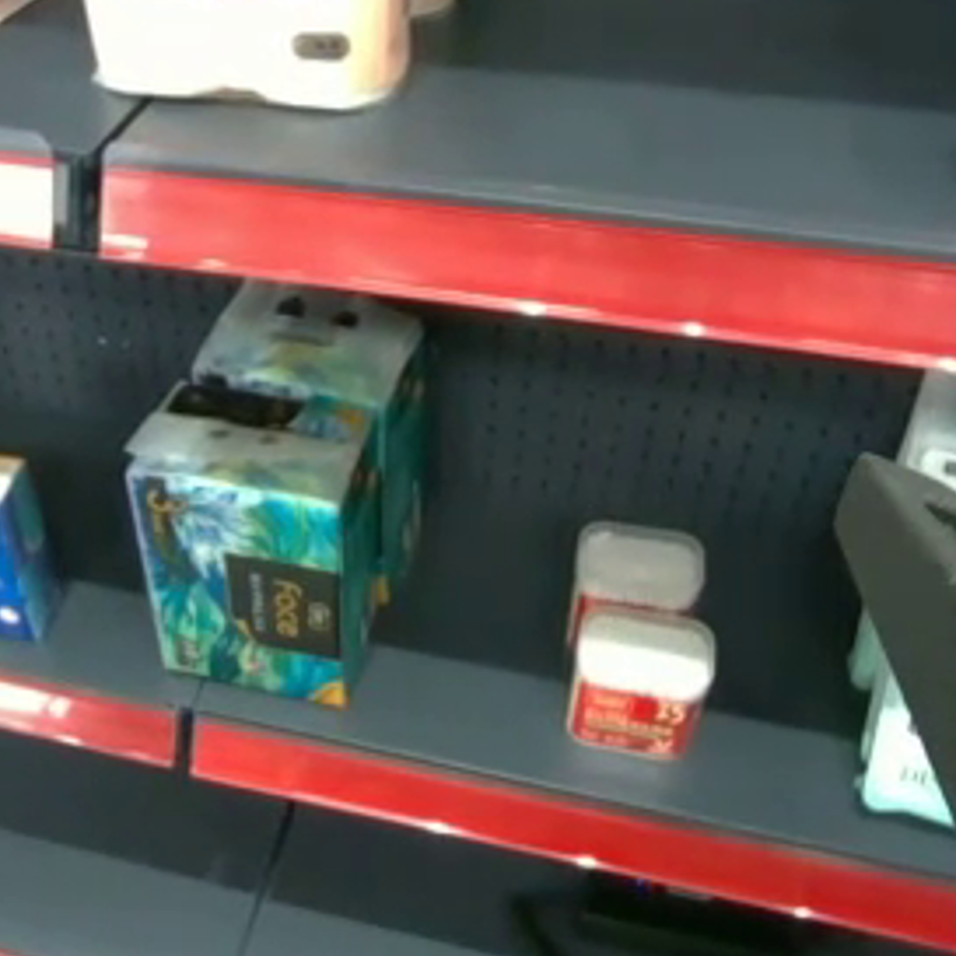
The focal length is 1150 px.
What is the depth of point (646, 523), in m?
0.87
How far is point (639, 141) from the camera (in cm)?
50.6
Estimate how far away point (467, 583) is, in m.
0.84
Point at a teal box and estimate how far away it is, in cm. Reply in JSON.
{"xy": [246, 463], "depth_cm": 66.0}
